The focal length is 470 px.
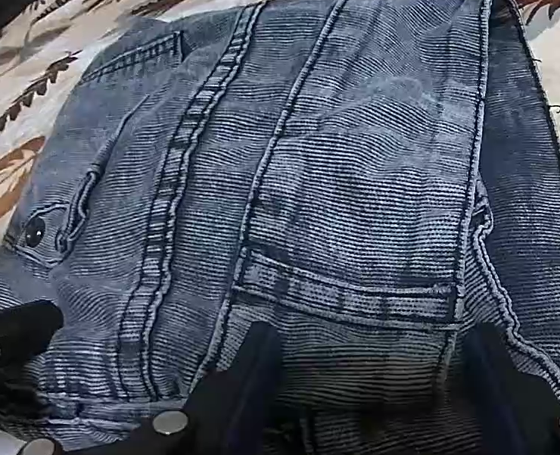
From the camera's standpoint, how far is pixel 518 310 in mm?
109

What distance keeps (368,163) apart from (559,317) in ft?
0.238

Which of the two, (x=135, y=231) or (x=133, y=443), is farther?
(x=135, y=231)

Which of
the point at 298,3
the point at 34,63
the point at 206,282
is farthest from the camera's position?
the point at 34,63

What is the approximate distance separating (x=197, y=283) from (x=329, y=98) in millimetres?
77

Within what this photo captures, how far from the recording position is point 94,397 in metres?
0.133

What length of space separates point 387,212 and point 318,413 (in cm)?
5.9

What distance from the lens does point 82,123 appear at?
8.94 inches

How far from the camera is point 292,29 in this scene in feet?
0.591

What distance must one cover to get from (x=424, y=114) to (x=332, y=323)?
0.077m

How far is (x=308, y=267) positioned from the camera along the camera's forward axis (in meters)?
0.130

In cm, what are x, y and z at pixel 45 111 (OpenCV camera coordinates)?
(-23.0, -10.6, 39.9)

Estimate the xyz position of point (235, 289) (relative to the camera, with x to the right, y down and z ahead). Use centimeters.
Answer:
(-1.3, 1.8, 13.4)

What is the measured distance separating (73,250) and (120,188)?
31 mm

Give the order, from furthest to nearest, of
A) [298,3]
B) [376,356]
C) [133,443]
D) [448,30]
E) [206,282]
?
[298,3]
[448,30]
[206,282]
[376,356]
[133,443]

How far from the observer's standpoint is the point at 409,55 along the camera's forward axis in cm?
16.3

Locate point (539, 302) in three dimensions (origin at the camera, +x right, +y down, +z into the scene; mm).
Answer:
(68, 21, 109)

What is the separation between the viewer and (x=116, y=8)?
558 mm

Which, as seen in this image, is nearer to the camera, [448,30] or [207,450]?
[207,450]

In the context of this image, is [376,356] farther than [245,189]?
No

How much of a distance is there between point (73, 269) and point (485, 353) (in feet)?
0.469

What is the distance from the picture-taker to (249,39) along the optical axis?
18.7 centimetres

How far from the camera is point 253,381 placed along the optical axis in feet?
0.319
